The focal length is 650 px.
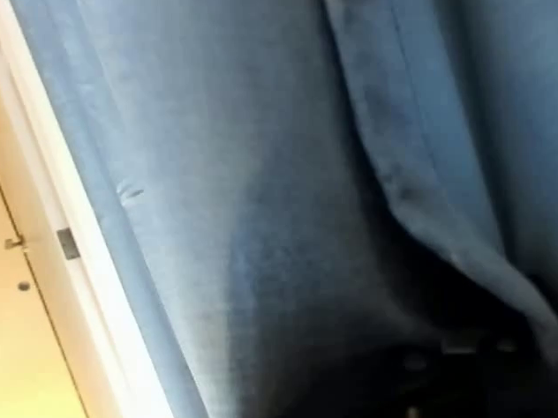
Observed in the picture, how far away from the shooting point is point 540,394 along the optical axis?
0.314 ft

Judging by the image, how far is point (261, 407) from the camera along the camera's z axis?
148mm

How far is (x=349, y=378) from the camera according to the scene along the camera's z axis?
112 millimetres

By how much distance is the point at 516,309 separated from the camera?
12.7 cm

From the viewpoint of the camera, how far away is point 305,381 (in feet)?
0.479

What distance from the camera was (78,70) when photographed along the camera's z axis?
0.535m

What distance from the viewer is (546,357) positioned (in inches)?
4.59

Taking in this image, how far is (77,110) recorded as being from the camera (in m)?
0.547

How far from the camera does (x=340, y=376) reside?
11.3 centimetres
